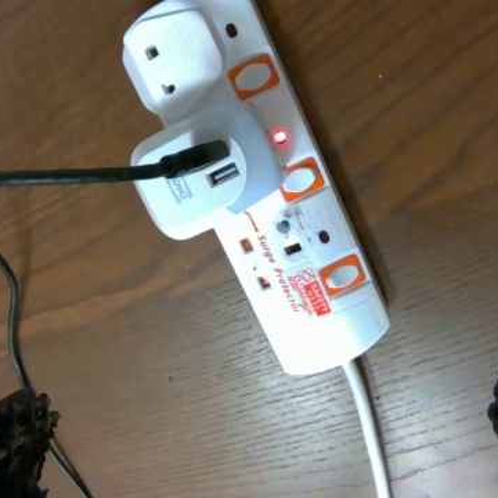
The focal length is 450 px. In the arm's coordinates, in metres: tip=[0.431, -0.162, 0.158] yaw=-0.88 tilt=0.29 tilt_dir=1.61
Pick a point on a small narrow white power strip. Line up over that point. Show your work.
Small narrow white power strip: pixel (206, 74)
Where the gripper would land: (320, 246)
Offset right in the image ≈ -0.057 m
Offset up in the image ≈ 0.083 m
Image right, in the arm's axes = (cos(yaw), sin(yaw)) = (cos(-0.88), sin(-0.88)) = (0.637, -0.771)
Image up, in the arm's axes = (-sin(yaw), cos(yaw)) = (0.771, 0.637)
Move = offset right · image right + offset up · image up = -0.057 · (0.637, -0.771) + 0.083 · (0.771, 0.637) = (0.028, 0.097) m
Goal = tip + move = (0.431, -0.162) + (0.028, 0.097) = (0.459, -0.065) m
Length of the move = √(0.028² + 0.097²) = 0.101 m
Lined up before moving (within 0.02 m)? 0.101 ≥ 0.02, so no
